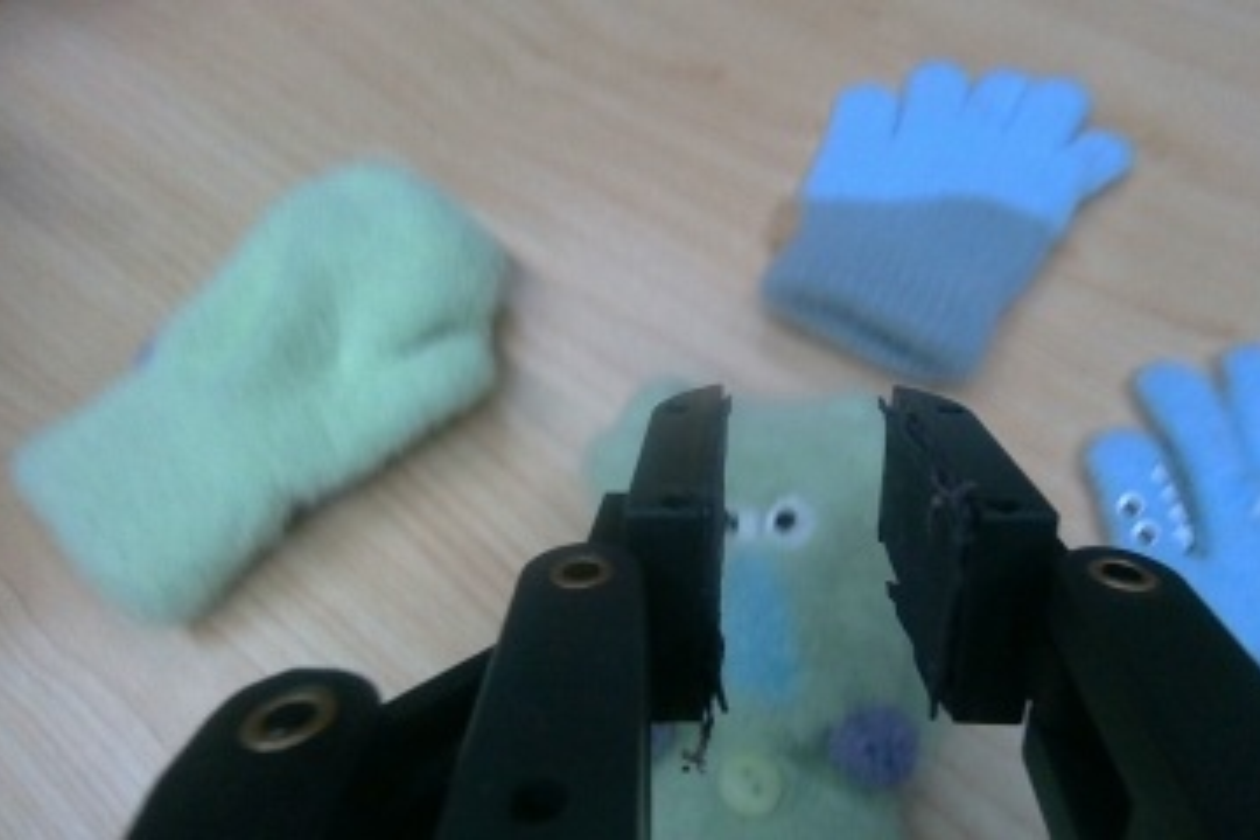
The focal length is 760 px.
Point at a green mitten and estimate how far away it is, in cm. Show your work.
Location: (320, 355)
Endpoints: (88, 578), (467, 215)
Span in pixels = sqrt((467 - 88)**2 + (578 - 215)**2) = 525 px
Real span ~ 10.9 cm
Depth = focal length * real span / span in pixels = 760 * 10.9 / 525 = 15.8 cm
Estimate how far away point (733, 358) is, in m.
0.197
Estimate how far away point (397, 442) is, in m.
0.166
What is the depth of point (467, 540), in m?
0.171
